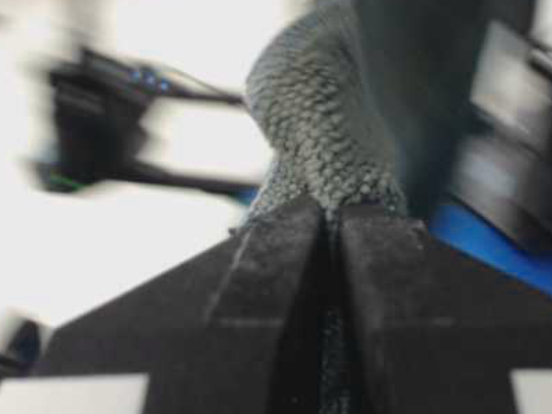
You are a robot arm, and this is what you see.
In this picture, how far from the camera is the surface at x=11, y=146? Give it in millimeters. No need to be exact. I'd say 1038mm.
What's the 3D distance the surface at x=287, y=9 to the surface at x=205, y=20? Give it in millimeters. No need to be exact. The distance is about 116mm.
Relative to the camera, is the surface at x=232, y=170 farther off than the surface at x=287, y=9? (Y/N) N
distance camera the surface at x=35, y=250
Give it in millimeters. No need to be exact. Close to 897mm.
How far is the surface at x=35, y=250 located from the surface at x=11, y=146? Give it in millimeters. No need to be exact. roughly 190mm
